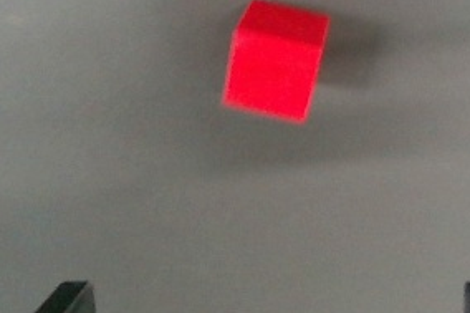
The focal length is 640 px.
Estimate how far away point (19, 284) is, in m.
0.382
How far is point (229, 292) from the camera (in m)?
0.365
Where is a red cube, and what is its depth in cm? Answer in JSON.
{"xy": [277, 43], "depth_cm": 24.9}
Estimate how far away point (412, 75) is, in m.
0.288
